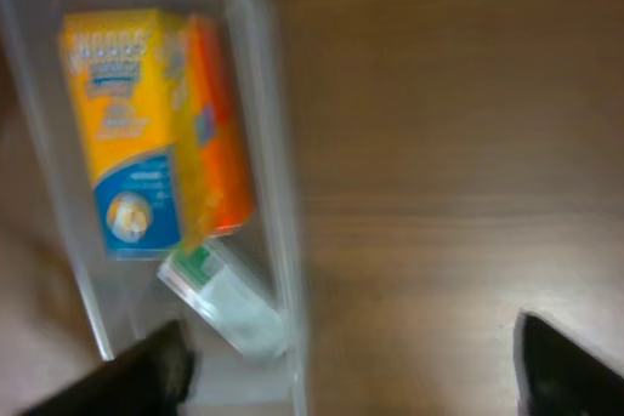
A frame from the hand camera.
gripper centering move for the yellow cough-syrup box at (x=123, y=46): 4.7 inches left, 2.2 inches up.
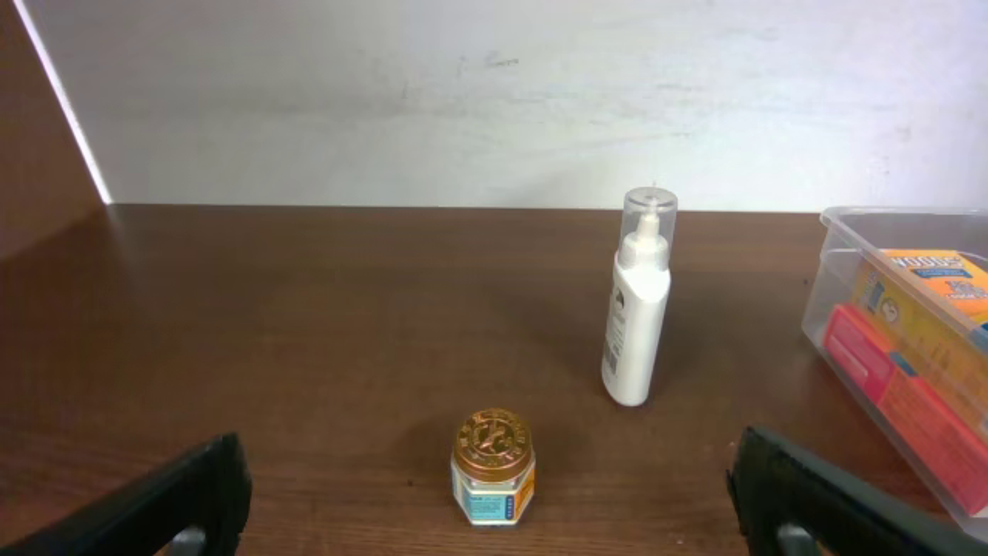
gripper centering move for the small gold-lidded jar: 0.1 inches left, 4.7 inches down.
